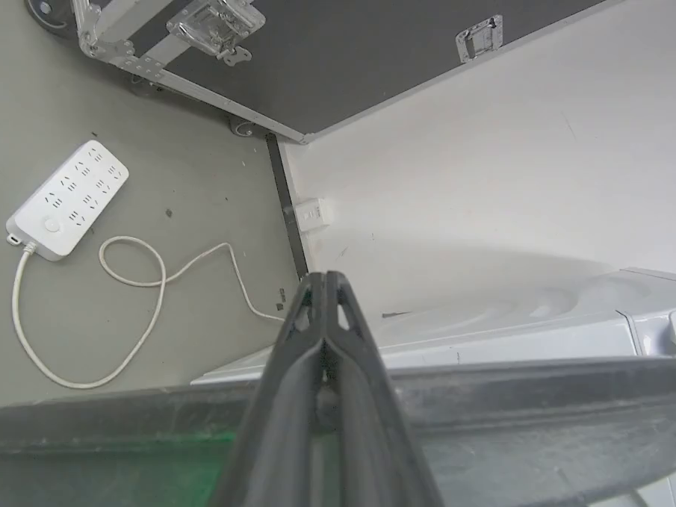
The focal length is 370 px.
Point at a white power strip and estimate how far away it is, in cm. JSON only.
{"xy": [51, 221], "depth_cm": 58.9}
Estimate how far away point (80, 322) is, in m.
0.601
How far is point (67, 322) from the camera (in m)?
0.584
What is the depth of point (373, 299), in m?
1.180
